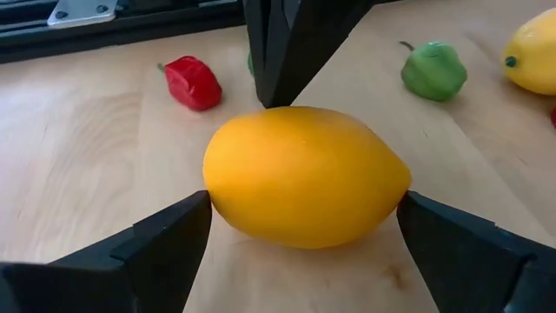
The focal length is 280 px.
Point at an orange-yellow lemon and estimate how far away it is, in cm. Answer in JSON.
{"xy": [306, 176], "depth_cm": 8.3}
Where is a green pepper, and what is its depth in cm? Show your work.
Location: (433, 69)
Opposite edges: (433, 42), (433, 100)
Size in pixels = 100 - 42 = 58 px
True size ~ 3.2 cm
Depth = focal length * true size / size in pixels = 280 * 3.2 / 58 = 15.4 cm
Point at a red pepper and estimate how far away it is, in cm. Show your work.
Location: (193, 83)
Opposite edges: (179, 58), (205, 110)
Size in pixels = sqrt((205 - 179)**2 + (110 - 58)**2) = 58 px
True size ~ 3.5 cm
Depth = focal length * true size / size in pixels = 280 * 3.5 / 58 = 16.9 cm
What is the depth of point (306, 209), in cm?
8.4
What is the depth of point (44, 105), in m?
0.183
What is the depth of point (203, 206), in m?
0.098
